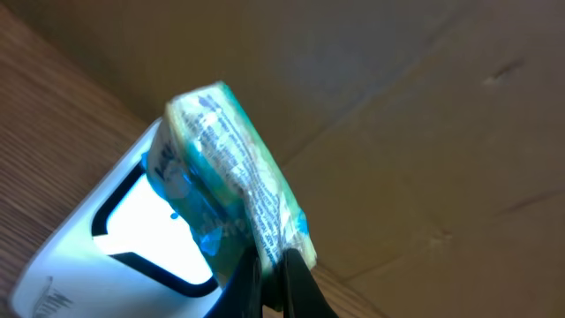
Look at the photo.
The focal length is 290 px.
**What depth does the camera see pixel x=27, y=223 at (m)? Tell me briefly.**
Somewhere near 0.173 metres.

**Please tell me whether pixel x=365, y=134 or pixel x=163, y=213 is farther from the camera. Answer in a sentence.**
Pixel x=365, y=134 lies farther out.

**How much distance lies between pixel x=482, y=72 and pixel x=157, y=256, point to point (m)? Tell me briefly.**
approx 0.216 metres

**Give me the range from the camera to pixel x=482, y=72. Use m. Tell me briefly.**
Depth: 0.177 metres.

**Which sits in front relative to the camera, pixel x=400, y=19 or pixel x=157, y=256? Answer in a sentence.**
It looks like pixel x=157, y=256 is nearer.

